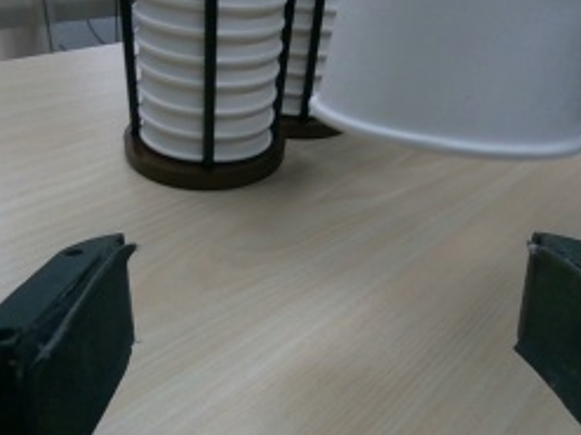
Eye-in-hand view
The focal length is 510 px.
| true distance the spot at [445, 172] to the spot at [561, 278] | 26.2 cm. |
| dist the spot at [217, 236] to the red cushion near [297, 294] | No red cushion in view. |
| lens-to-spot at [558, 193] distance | 33.1 cm. |
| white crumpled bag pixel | Not in the image. |
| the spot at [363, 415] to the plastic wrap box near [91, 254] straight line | Plastic wrap box not found. |
